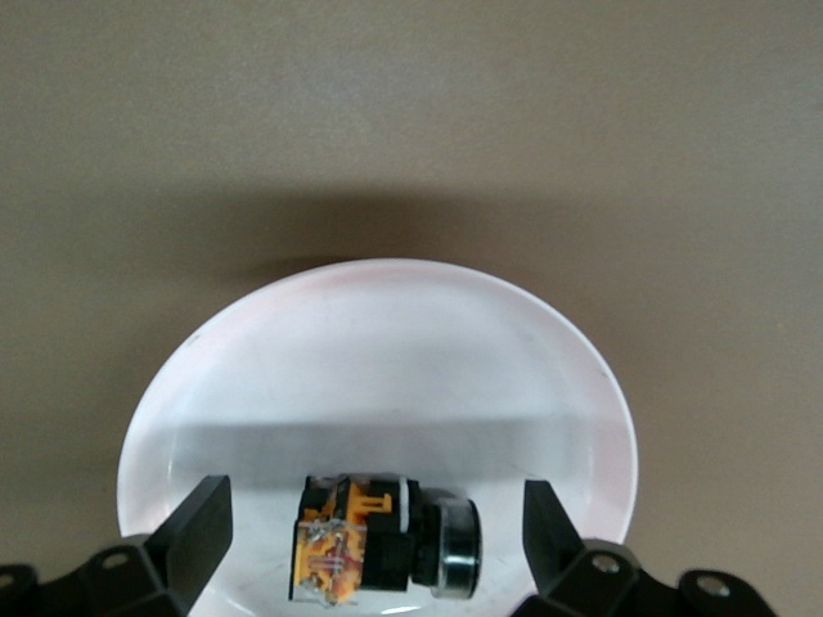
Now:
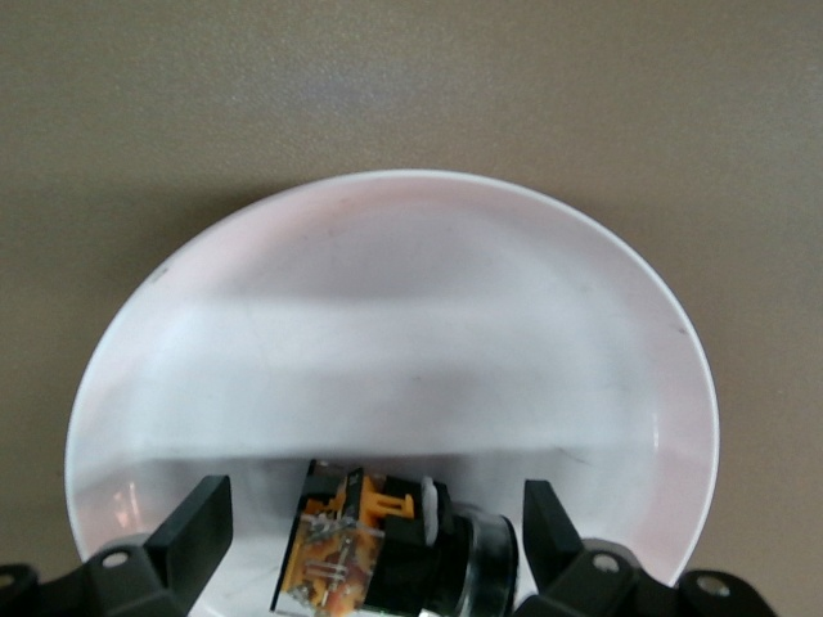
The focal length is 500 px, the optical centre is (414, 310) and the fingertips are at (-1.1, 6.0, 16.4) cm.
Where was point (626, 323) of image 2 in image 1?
[561, 362]
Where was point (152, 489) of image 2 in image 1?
[179, 485]
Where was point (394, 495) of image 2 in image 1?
[375, 496]
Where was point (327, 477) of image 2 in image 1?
[320, 489]
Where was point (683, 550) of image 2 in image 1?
[623, 519]
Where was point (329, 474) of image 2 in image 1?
[322, 487]
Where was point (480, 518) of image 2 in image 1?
[448, 503]
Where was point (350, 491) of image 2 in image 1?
[339, 498]
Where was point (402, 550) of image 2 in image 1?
[387, 540]
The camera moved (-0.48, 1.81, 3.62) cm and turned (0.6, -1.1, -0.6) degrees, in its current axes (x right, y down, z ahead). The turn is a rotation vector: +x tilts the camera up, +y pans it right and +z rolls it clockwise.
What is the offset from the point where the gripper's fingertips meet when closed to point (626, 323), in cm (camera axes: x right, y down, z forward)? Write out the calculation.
In image 1: (561, 362)
Lens distortion: small
With the camera's turn undone = (561, 362) rotated by (-0.6, 1.1, 0.6) degrees = (571, 369)
Shift in x = 571 − 626 = -55 px
Pixels from centre = 571 − 414 = 157 px
Depth = (focal length × move right − pixels from centre × move ahead) / shift = (500 × (-0.48) − 157 × 3.62) / (-55) = (-240 − 568.34) / (-55) = -808.34 / (-55) = 14.7 cm
Right of the camera = (x − centre x) × depth / focal length = (626 − 414) × 14.7 / 500 = 6.2 cm
Down from the camera = (y − centre y) × depth / focal length = (323 − 310) × 14.7 / 500 = 0.4 cm
Offset = (right, down, depth) − fingertips = (6.2, 0.4, 14.7) − (-1.1, 6.0, 16.4) = (7.3, -5.6, -1.7) cm
Between the fingers? no
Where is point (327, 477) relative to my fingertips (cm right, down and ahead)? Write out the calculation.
In image 1: (320, 489)
Lens distortion: small
With the camera's turn undone = (320, 489) rotated by (-0.6, 1.1, 0.6) degrees = (328, 493)
Shift in y = 493 − 477 = 16 px
Pixels from centre = 493 − 310 = 183 px
Depth = (focal length × move down − pixels from centre × move ahead) / shift = (500 × 1.81 − 183 × 3.62) / 16 = (905 − 662.46) / 16 = 242.54 / 16 = 15.2 cm
Right of the camera = (x − centre x) × depth / focal length = (327 − 414) × 15.2 / 500 = -2.6 cm
Down from the camera = (y − centre y) × depth / focal length = (477 − 310) × 15.2 / 500 = 5.1 cm
Offset = (right, down, depth) − fingertips = (-2.6, 5.1, 15.2) − (-1.1, 6.0, 16.4) = (-1.5, -0.9, -1.2) cm
Between the fingers? maybe
